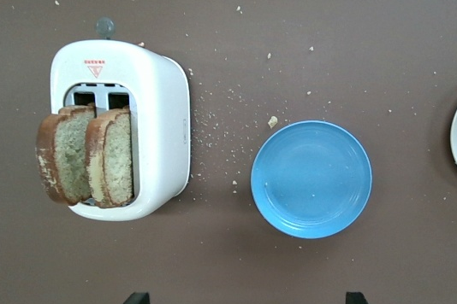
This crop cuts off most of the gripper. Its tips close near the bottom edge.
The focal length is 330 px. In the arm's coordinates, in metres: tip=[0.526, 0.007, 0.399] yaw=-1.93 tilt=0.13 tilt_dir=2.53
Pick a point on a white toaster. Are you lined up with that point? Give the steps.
White toaster: pixel (111, 74)
Spot straight below the gripper: (270, 161)
Gap right in the image ≈ -0.178 m
Gap up in the image ≈ 0.133 m
Image right, in the arm's axes = (cos(yaw), sin(yaw)) = (cos(-1.93), sin(-1.93)) = (-0.352, -0.936)
Image up, in the arm's axes = (-sin(yaw), cos(yaw)) = (0.936, -0.352)
Move = gap right · image right + gap up · image up = -0.178 · (-0.352, -0.936) + 0.133 · (0.936, -0.352) = (0.187, 0.120) m
Target = tip + move = (0.526, 0.007) + (0.187, 0.120) = (0.713, 0.127) m
Distance to move = √(0.187² + 0.120²) = 0.222 m
Lined up (within 0.02 m)? 0.222 ≥ 0.02, so no
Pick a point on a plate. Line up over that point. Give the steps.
Plate: pixel (311, 170)
Spot straight below the gripper: (270, 161)
Gap right in the image ≈ 0.068 m
Gap up in the image ≈ -0.016 m
Image right, in the arm's axes = (cos(yaw), sin(yaw)) = (cos(-1.93), sin(-1.93)) = (-0.352, -0.936)
Image up, in the arm's axes = (-sin(yaw), cos(yaw)) = (0.936, -0.352)
Move = gap right · image right + gap up · image up = 0.068 · (-0.352, -0.936) + (-0.016) · (0.936, -0.352) = (-0.039, -0.058) m
Target = tip + move = (0.526, 0.007) + (-0.039, -0.058) = (0.487, -0.051) m
Distance to move = √((-0.039)² + (-0.058)²) = 0.070 m
Lined up before moving (within 0.02 m)? 0.070 ≥ 0.02, so no
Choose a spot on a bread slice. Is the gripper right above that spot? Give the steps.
Bread slice: pixel (60, 136)
Spot straight below the gripper: (270, 161)
Gap right in the image ≈ -0.210 m
Gap up in the image ≈ 0.067 m
Image right, in the arm's axes = (cos(yaw), sin(yaw)) = (cos(-1.93), sin(-1.93)) = (-0.352, -0.936)
Image up, in the arm's axes = (-sin(yaw), cos(yaw)) = (0.936, -0.352)
Move = gap right · image right + gap up · image up = -0.210 · (-0.352, -0.936) + 0.067 · (0.936, -0.352) = (0.137, 0.173) m
Target = tip + move = (0.526, 0.007) + (0.137, 0.173) = (0.663, 0.180) m
Distance to move = √(0.137² + 0.173²) = 0.221 m
Lined up (within 0.02 m)? 0.221 ≥ 0.02, so no
